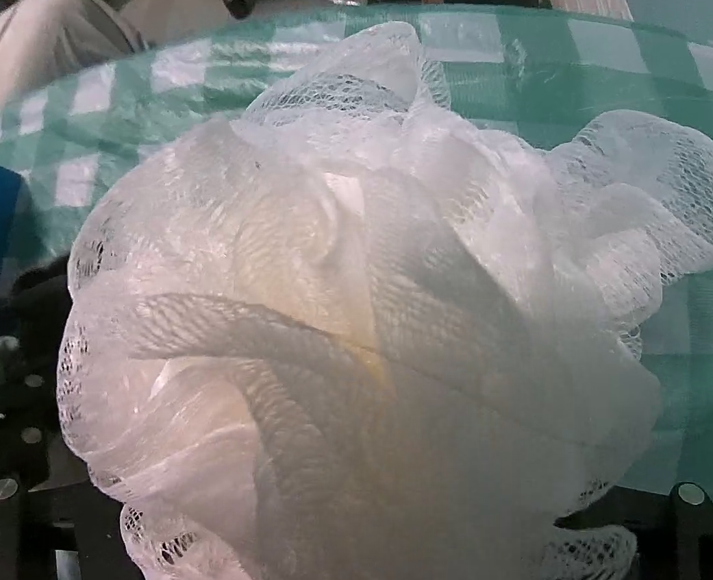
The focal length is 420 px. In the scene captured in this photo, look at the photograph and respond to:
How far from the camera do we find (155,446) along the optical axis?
0.063 m

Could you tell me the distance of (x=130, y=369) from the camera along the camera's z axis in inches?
2.61

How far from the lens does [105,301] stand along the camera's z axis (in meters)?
0.070

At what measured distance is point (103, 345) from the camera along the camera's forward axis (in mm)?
69

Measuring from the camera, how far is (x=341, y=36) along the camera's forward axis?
19.7 centimetres

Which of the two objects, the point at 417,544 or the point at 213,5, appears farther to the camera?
the point at 213,5

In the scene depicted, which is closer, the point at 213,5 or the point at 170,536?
the point at 170,536

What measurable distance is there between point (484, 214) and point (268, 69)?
187 millimetres

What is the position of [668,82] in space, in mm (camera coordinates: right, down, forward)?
(168, -110, 159)

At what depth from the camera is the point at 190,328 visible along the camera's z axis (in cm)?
6.3

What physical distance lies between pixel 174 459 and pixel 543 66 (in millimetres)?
218

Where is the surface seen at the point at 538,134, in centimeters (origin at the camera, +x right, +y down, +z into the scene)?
(8.4, -7.2, 17.3)

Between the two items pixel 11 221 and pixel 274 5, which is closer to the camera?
pixel 11 221

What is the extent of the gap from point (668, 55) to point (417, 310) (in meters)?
0.235

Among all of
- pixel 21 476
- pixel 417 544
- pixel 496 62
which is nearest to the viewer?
pixel 417 544

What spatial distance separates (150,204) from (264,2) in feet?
4.300

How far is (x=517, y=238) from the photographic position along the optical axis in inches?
2.62

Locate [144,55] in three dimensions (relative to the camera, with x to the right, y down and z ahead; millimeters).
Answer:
(-143, -157, 227)

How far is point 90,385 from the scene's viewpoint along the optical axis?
68mm

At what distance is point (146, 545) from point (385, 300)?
6.3 centimetres

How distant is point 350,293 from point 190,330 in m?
0.026

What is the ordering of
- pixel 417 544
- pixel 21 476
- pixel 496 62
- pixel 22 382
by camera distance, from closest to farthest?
pixel 417 544 < pixel 21 476 < pixel 22 382 < pixel 496 62

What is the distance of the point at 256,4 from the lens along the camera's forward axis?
3.440 ft
